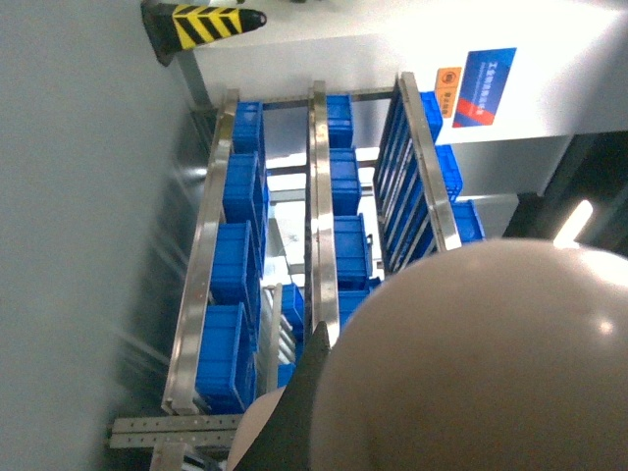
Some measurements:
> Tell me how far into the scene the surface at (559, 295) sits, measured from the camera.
~66 millimeters
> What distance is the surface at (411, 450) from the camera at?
~63 millimeters
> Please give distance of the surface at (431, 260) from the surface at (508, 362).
~27 millimeters
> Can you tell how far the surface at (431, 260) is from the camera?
~84 millimeters
